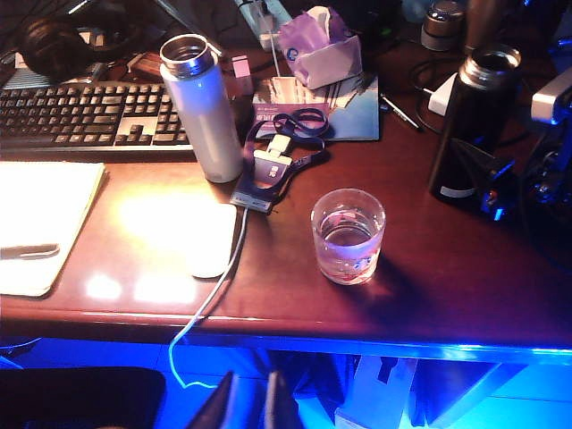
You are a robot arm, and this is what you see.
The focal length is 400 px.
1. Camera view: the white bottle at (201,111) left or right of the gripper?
Left.
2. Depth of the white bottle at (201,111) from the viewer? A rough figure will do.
489 mm.
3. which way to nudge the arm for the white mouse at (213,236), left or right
Left.
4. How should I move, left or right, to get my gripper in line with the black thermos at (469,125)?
Right.
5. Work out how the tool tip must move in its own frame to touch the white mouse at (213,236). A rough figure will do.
Left: 101 mm, down: 203 mm, forward: 388 mm.
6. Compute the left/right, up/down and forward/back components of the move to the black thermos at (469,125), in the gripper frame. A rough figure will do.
Right: 192 mm, down: 46 mm, forward: 361 mm.
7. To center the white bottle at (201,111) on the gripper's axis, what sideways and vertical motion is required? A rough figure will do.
Left: 106 mm, down: 48 mm.
